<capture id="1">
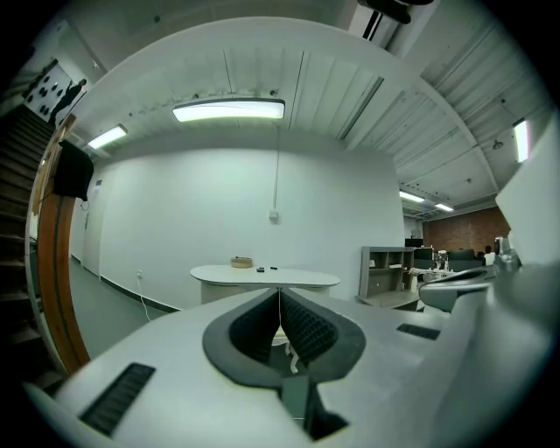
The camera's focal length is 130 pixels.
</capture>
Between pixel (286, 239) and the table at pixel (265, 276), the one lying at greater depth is pixel (286, 239).
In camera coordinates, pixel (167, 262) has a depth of 4.2 feet.
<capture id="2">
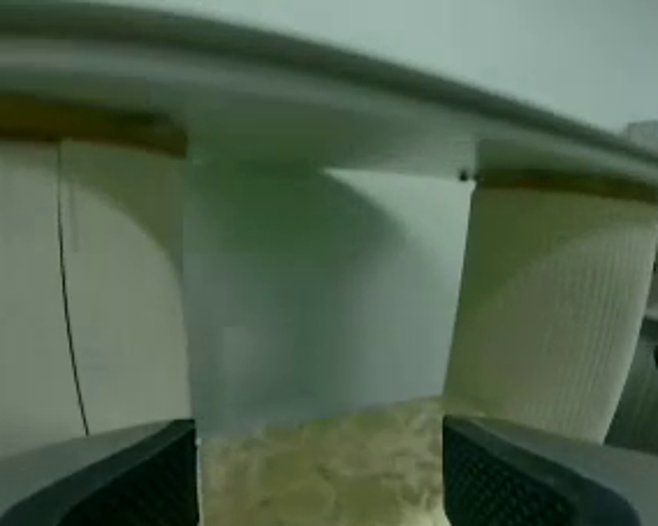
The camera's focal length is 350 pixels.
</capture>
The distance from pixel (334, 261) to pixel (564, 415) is 1.7 feet.
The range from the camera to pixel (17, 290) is 0.6 feet.
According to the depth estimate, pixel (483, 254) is 1.5 feet from the camera.
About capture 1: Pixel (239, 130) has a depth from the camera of 5.5 feet.
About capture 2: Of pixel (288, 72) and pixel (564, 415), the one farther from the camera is pixel (564, 415).
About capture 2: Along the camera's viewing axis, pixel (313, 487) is 0.9 feet out.
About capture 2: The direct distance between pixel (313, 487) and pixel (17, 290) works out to 0.9 feet.
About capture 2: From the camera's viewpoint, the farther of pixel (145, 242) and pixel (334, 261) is pixel (334, 261).
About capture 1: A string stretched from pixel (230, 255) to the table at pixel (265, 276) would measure 1.9 feet.
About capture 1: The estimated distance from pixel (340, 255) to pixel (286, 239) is 2.3 feet.
